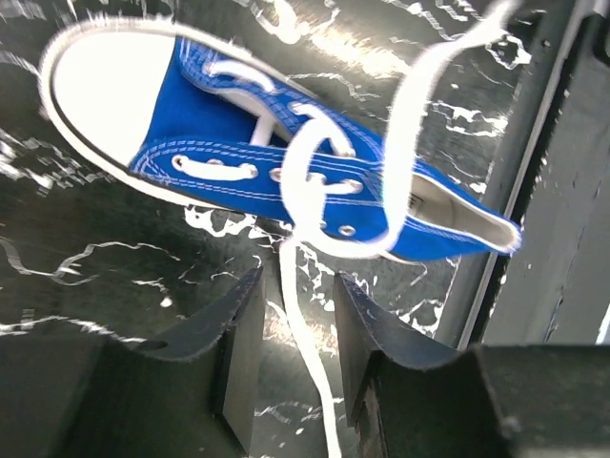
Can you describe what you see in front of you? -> A blue canvas shoe with a white toe cap lies on a dark, marble-patterned surface with white veins. A white lace is partly threaded through it, with one loose end running down between my two dark gripper fingers and another part looping up toward the camera. A dark grey edge or panel runs along the right side.
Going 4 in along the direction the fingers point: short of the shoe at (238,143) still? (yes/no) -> No
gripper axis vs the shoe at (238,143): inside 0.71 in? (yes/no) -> No
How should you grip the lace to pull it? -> Pinch it near its loose end and pull gently.
